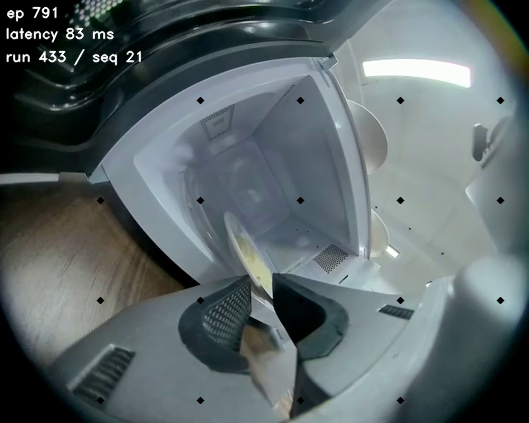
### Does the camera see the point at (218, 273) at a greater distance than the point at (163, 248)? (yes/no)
yes

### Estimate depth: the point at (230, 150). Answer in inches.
12.2

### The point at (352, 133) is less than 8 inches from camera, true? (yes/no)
yes

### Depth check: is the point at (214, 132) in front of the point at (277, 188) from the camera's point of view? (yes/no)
yes

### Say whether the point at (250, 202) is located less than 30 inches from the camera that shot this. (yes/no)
yes

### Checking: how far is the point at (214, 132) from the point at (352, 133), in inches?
8.8

